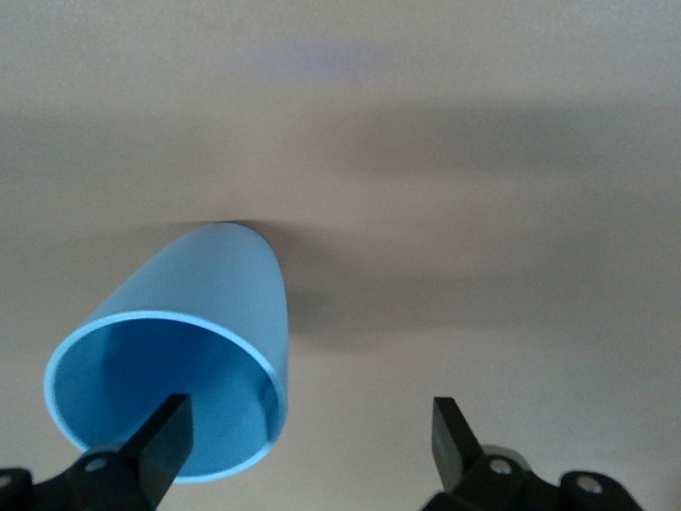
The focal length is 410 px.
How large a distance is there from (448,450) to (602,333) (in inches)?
7.33

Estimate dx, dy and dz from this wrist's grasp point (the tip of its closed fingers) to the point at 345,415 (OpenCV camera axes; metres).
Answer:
(0.012, 0.049, 0.118)

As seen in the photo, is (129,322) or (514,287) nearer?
(129,322)

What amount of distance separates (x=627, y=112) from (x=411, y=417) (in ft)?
0.72

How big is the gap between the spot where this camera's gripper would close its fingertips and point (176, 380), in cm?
7.1

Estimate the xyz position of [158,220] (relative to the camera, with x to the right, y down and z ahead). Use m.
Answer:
(-0.098, -0.019, 0.217)

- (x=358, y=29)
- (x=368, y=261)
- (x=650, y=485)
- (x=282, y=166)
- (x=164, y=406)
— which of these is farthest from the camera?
(x=650, y=485)

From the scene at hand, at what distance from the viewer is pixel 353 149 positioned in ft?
0.67

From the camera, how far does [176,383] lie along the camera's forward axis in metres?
0.19

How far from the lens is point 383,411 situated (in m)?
0.28

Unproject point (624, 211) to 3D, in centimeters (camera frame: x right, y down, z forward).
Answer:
(15.2, -2.5, 22.1)

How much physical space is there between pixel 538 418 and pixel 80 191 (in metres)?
0.32

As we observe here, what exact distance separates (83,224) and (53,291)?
0.162ft

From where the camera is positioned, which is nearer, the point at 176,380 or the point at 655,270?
the point at 176,380

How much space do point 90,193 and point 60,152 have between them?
2.3 cm

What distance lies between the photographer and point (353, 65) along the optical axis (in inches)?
7.34

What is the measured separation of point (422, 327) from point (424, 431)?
0.297 feet

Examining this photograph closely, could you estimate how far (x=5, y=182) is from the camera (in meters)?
0.21

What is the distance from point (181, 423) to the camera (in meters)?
0.14

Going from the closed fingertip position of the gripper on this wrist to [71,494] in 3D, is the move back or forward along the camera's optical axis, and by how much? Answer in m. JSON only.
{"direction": "back", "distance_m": 0.067}

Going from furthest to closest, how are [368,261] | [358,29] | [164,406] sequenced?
1. [368,261]
2. [358,29]
3. [164,406]

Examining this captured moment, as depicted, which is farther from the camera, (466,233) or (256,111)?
(466,233)

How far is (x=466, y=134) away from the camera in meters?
0.20

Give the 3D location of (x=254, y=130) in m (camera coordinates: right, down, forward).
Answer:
(-0.043, -0.061, 0.198)

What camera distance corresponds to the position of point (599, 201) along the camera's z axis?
218 mm

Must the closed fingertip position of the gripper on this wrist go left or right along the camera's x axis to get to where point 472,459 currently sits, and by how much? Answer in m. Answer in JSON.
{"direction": "right", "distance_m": 0.046}

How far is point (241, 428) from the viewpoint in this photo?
16.8 centimetres
